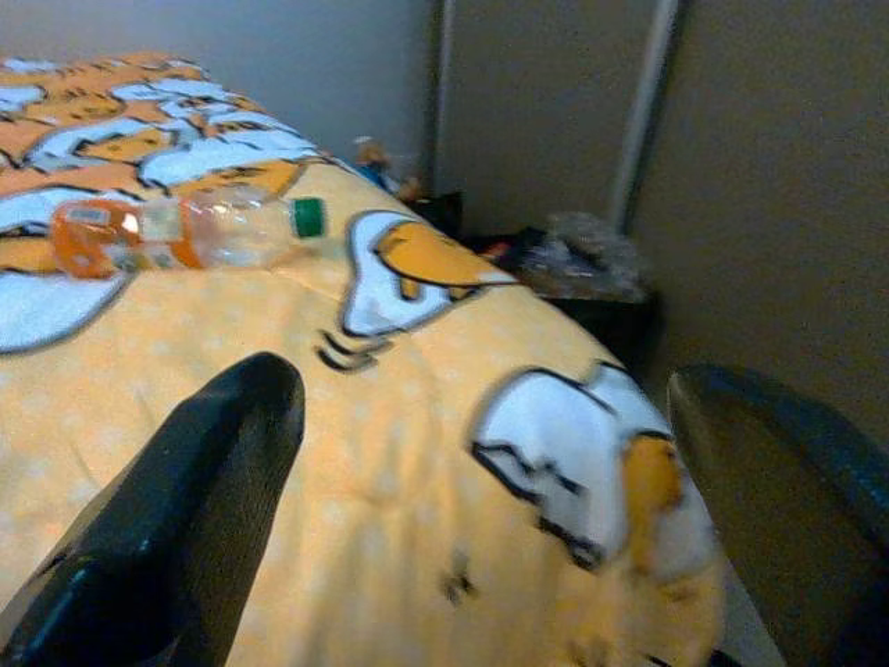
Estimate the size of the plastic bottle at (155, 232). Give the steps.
True size ≈ 17.7 cm
Edges: (52, 239), (322, 221)
Size in pixels = √((322 - 52)² + (239 - 221)²) = 271 px
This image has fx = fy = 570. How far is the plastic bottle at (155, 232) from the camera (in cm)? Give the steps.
Distance from the camera = focal length × true size / size in pixels = 570 × 17.7 / 271 = 37.2 cm
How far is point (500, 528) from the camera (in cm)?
29.1
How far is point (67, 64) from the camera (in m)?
1.002
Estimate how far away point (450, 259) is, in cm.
44.4
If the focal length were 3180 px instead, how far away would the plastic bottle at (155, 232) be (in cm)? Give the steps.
Distance from the camera = focal length × true size / size in pixels = 3180 × 17.7 / 271 = 207.7 cm
